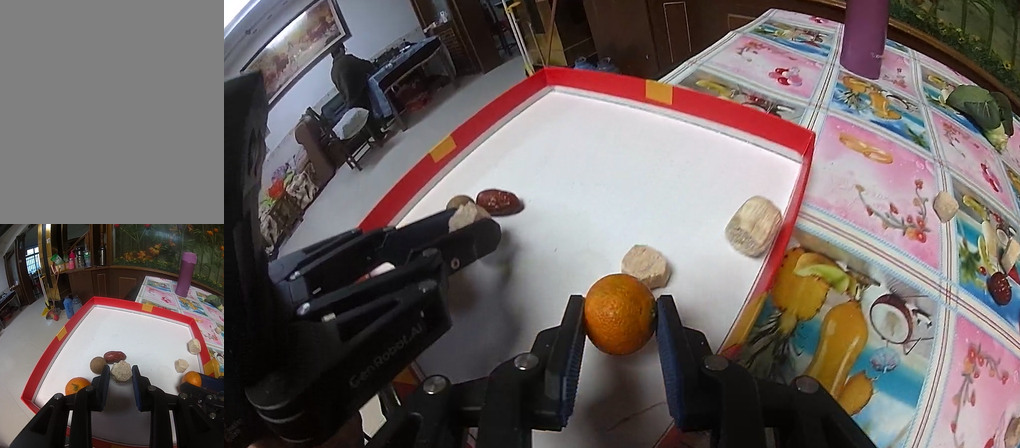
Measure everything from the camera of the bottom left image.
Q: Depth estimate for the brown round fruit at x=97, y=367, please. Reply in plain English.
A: Roughly 0.127 m.
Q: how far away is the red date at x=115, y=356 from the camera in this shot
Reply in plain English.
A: Somewhere near 0.143 m.
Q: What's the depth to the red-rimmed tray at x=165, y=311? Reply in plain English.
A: The camera is 0.221 m from the red-rimmed tray at x=165, y=311.
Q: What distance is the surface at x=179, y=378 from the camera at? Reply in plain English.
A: I'd say 0.128 m.
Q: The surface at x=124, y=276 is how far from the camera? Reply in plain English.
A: Around 1.207 m.
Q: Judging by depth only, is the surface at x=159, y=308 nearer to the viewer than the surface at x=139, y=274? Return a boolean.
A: true
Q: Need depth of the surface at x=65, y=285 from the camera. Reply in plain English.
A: It's roughly 1.701 m from the lens.
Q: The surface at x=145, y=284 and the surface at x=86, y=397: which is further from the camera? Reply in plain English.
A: The surface at x=145, y=284 is deeper.
